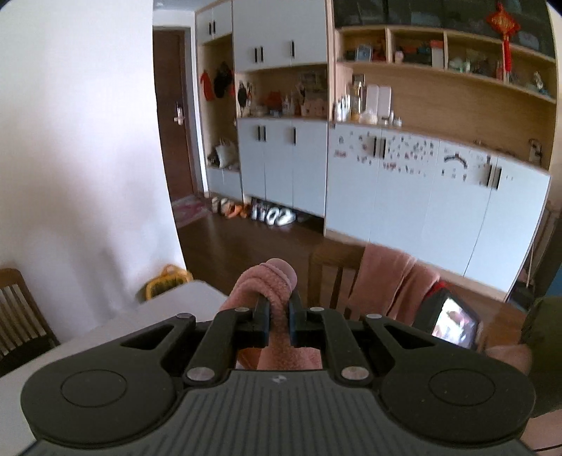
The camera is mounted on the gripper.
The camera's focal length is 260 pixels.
What's the depth to the spot at [169, 52]?
2.17 meters
Give the depth of the spot at [212, 263] relative to the camera.
1.95 meters
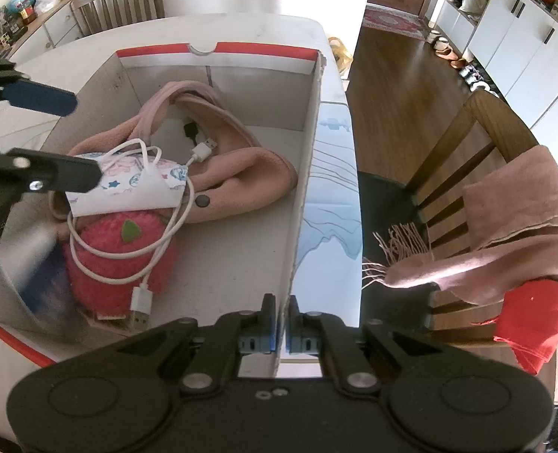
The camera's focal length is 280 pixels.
What's the depth to the spot at [72, 190]?
0.10 meters
Give the depth of the spot at [242, 273] relative to the camera.
0.23 meters
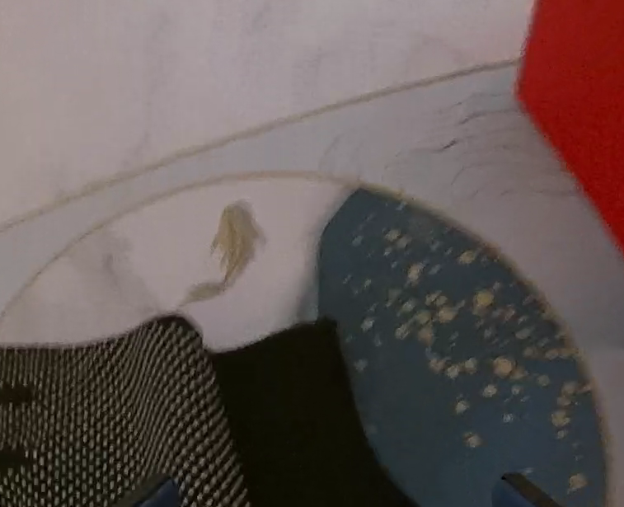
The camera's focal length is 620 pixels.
What's the depth to the spot at [615, 19]?
0.20 meters
Give the depth of the spot at [182, 39] relative to the camera.
0.34 meters
